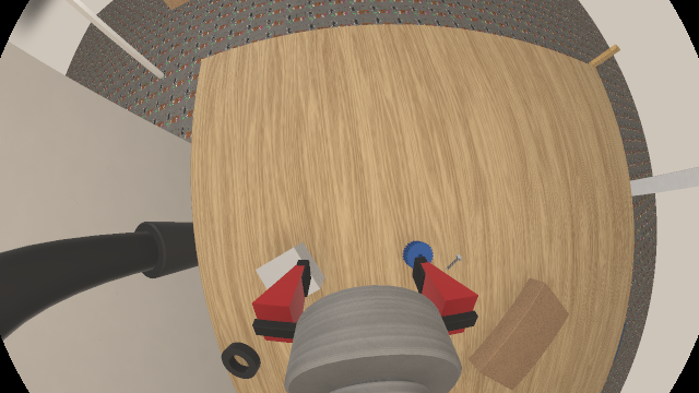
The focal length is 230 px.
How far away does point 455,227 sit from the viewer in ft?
0.936

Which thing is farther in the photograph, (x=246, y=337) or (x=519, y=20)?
(x=519, y=20)

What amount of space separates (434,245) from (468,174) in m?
0.108

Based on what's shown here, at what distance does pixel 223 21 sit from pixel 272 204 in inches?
77.69

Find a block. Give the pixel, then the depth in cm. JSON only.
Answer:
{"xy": [288, 262], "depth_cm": 23.0}

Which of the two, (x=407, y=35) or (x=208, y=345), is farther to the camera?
(x=208, y=345)

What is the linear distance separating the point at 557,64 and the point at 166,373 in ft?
3.915

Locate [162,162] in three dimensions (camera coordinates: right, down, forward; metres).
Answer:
(-0.536, -0.098, 0.514)

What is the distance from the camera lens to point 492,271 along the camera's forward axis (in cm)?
27.9

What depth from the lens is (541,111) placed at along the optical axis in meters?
0.305

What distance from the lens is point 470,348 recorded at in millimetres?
268

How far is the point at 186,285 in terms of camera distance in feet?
1.786

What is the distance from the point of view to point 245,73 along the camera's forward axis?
12.00 inches

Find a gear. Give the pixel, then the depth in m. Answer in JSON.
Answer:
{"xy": [415, 250], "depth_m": 0.261}

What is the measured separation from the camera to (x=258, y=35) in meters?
1.287

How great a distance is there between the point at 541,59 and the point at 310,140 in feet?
1.676

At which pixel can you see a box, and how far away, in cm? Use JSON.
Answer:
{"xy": [521, 335], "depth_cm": 23.2}

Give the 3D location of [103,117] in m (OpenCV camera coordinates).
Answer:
(-0.542, -0.174, 0.285)

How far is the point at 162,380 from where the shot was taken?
0.308 m

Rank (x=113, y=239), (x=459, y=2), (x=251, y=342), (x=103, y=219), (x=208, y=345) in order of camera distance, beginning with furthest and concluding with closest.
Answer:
(x=459, y=2) → (x=208, y=345) → (x=103, y=219) → (x=251, y=342) → (x=113, y=239)
